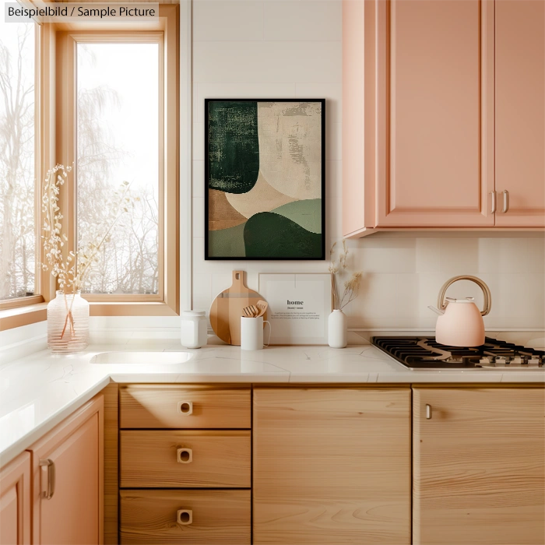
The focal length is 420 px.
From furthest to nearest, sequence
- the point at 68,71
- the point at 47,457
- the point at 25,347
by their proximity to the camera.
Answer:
the point at 68,71 → the point at 25,347 → the point at 47,457

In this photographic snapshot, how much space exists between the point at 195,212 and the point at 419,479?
1395mm

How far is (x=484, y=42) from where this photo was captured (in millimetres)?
1530

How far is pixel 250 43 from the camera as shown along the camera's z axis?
1.91 m

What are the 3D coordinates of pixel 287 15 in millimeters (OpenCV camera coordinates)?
(69, -1177, 1911)

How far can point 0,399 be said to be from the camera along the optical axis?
111 centimetres

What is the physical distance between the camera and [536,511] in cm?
135

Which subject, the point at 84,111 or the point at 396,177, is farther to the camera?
the point at 84,111

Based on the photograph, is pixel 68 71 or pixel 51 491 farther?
pixel 68 71

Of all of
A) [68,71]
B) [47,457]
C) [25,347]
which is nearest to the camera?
[47,457]

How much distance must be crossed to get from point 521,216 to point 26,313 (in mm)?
1972

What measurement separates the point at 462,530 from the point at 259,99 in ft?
6.05

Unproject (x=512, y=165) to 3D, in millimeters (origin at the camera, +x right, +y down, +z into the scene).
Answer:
(885, -395, 1540)

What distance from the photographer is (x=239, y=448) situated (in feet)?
4.53

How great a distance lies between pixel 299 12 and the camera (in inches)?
75.2

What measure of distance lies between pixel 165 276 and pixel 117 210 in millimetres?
394

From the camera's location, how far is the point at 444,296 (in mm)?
1911

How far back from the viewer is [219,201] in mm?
1924

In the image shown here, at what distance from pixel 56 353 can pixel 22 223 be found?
57 centimetres

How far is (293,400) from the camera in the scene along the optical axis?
1.38 metres

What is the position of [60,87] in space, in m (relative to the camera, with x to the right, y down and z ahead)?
(-1.02, -0.89, 2.01)

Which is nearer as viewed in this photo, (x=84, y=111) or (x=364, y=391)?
(x=364, y=391)

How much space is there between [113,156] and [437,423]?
71.3 inches
